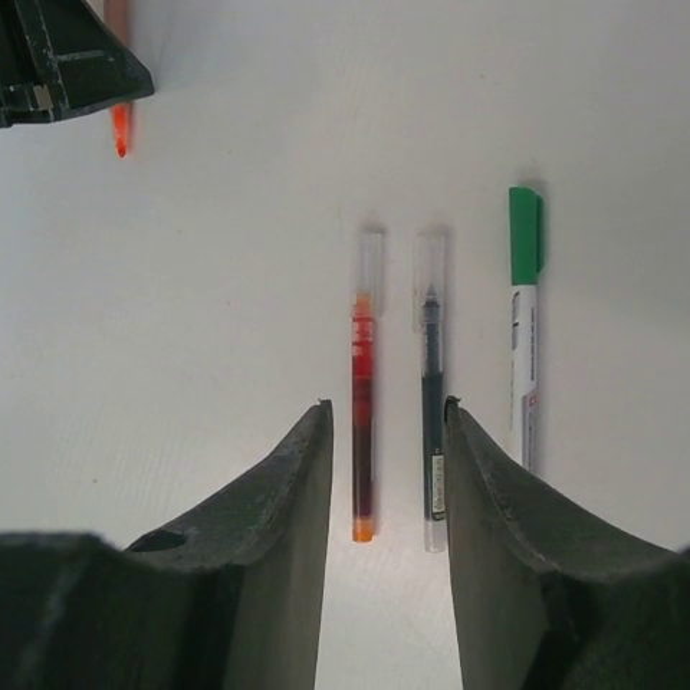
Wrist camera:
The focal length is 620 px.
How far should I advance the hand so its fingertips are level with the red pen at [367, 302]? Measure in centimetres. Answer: Something like 11.7 cm.
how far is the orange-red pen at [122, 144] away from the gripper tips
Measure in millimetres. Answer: Approximately 271 mm.
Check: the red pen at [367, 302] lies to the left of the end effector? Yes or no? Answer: yes
